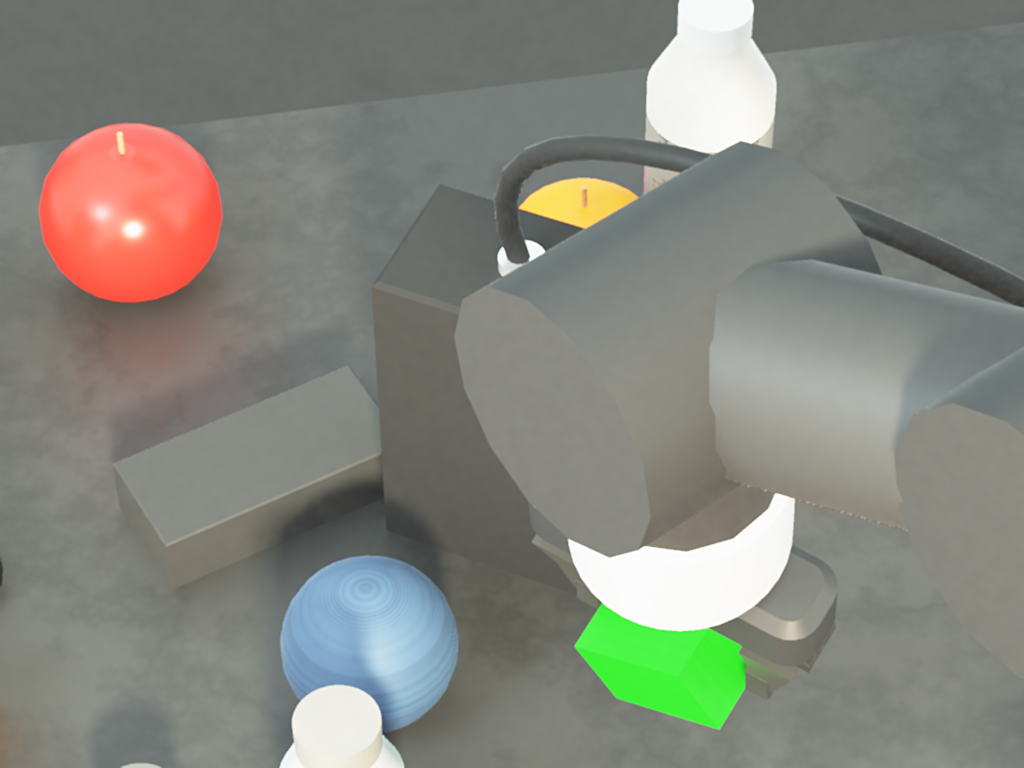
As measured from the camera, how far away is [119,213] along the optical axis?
4.051 feet

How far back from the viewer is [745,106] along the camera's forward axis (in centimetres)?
121.9

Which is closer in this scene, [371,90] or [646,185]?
[646,185]

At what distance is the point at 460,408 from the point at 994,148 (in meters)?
0.35

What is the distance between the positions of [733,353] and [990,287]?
15.9cm

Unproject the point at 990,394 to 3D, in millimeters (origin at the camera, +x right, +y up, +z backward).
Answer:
(121, -3, -752)

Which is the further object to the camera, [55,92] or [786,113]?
[55,92]

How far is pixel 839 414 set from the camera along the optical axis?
0.80 metres

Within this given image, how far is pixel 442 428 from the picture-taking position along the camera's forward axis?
3.720 feet

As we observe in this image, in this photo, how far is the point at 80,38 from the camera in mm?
2617

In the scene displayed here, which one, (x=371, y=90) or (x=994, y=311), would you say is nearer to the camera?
(x=994, y=311)

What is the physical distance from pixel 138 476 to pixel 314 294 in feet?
0.48

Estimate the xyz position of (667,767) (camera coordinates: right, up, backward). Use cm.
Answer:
(5.8, -14.4, -111.9)

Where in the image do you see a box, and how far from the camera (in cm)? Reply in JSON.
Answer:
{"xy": [254, 477], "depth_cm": 118.1}

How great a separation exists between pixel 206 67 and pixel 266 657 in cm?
149.4

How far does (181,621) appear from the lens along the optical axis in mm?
1168

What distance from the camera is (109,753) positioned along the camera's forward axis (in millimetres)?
1125

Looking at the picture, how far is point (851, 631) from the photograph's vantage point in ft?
3.81
